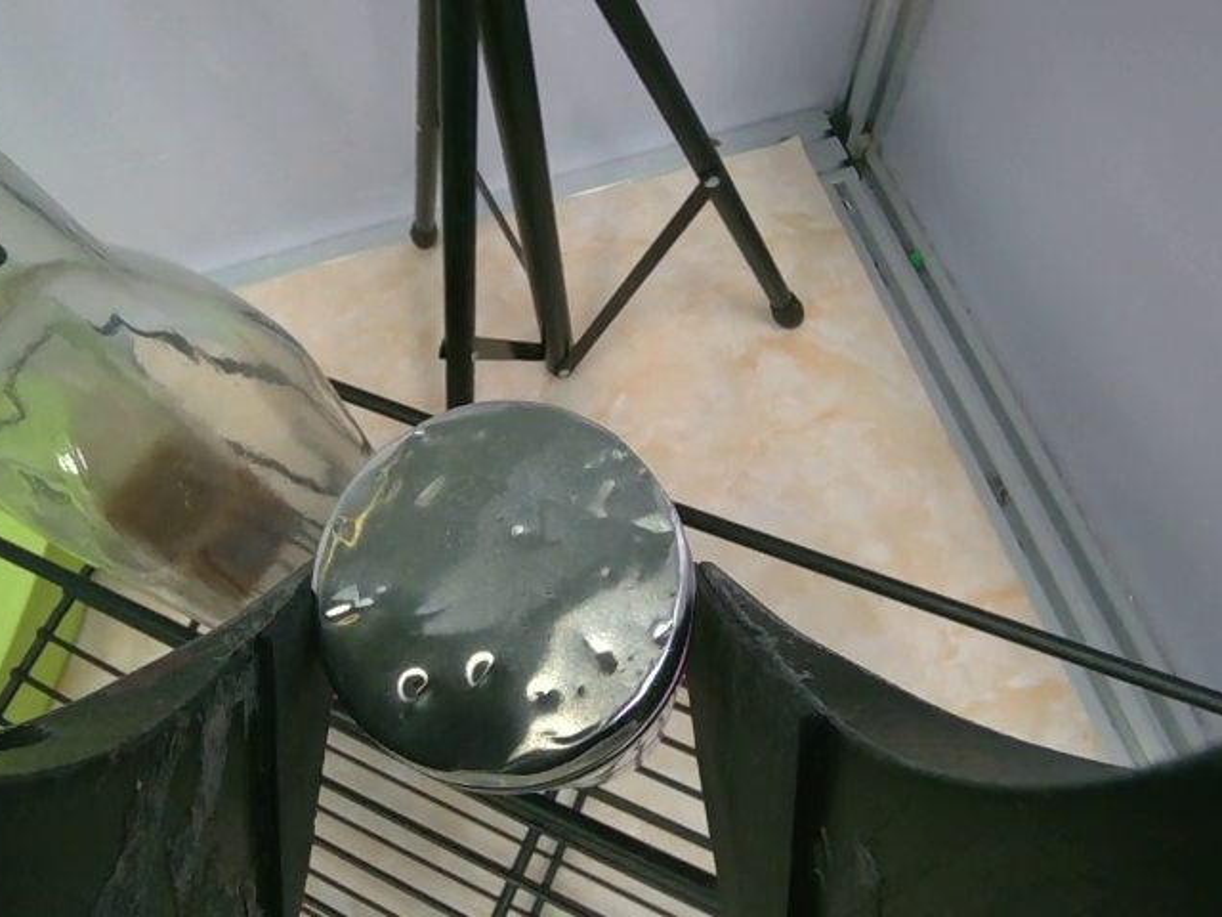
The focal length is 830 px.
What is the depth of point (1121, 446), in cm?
43.1
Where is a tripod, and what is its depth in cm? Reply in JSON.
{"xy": [443, 85], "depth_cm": 27.7}
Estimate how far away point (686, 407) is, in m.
0.497
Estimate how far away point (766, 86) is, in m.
0.572
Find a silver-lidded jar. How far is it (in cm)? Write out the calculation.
Location: (505, 568)
Opposite edges: (503, 404), (503, 789)
Apparent size = 789 - 404 = 385 px
Real size ~ 6.0 cm
Depth = focal length * real size / apparent size = 830 * 6.0 / 385 = 12.9 cm
